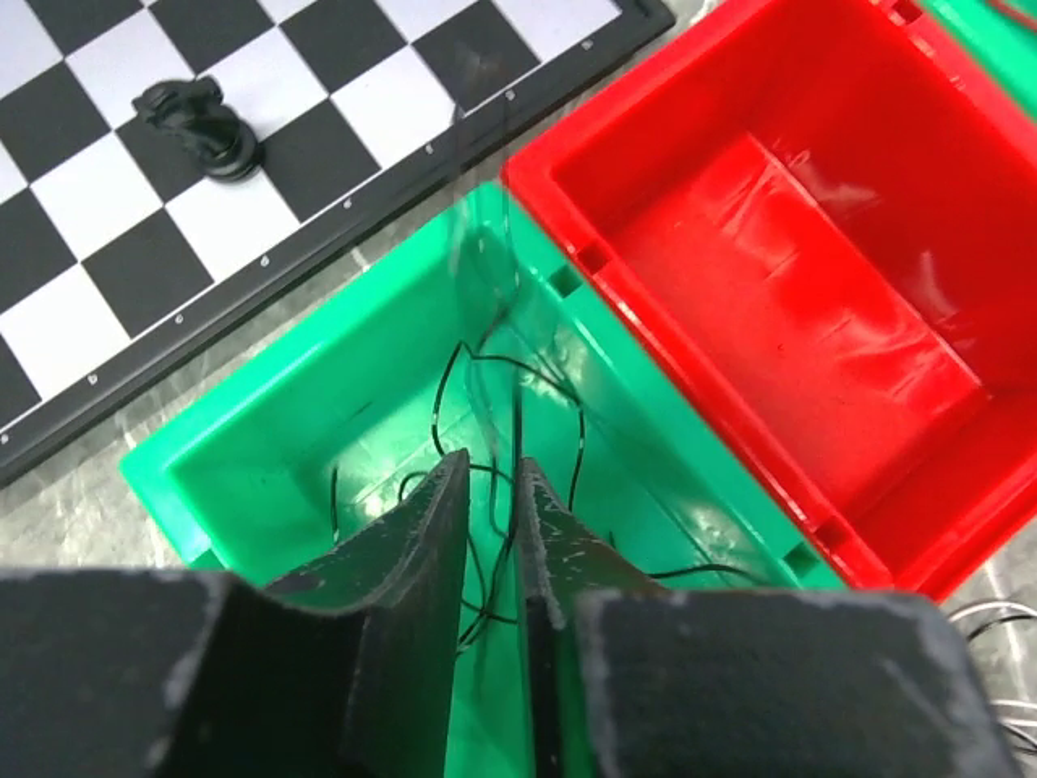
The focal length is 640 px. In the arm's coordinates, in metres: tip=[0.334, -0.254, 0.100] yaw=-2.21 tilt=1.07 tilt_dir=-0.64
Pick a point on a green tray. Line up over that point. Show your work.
Green tray: pixel (232, 478)
Going straight down, the gripper lands at: (499, 482)
Error right in the image ≈ -0.073 m
Error up in the image ≈ -0.002 m
Image right, in the arm's axes = (cos(yaw), sin(yaw)) = (cos(-2.21), sin(-2.21)) = (-0.597, -0.803)
Image up, in the arm's axes = (-sin(yaw), cos(yaw)) = (0.803, -0.597)
Move = error right * image right + error up * image up = -0.073 * (-0.597, -0.803) + (-0.002) * (0.803, -0.597) = (0.042, 0.060) m
Goal = tip + move = (0.334, -0.254) + (0.042, 0.060) = (0.376, -0.194) m
Length of the move = sqrt(0.042^2 + 0.060^2) = 0.073 m
Lined up to begin with (within 0.02 m)? 0.073 >= 0.02, so no
